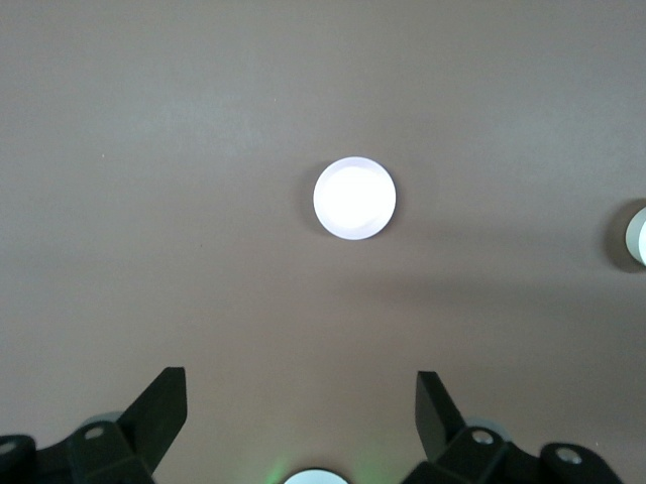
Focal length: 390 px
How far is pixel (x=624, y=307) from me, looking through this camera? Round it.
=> 63 centimetres
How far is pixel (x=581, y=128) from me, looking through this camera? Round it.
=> 58 centimetres
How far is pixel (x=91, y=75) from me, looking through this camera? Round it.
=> 59 centimetres
